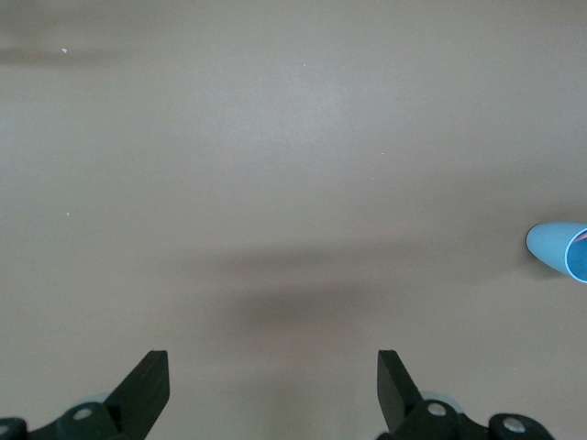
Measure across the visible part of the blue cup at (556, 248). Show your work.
Actual span ≈ 7.1 cm
Endpoints: (556, 222), (556, 269)
Span in pixels = 269 - 222 = 47 px
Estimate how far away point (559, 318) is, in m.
0.590
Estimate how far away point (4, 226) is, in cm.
56.9
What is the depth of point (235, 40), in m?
0.514
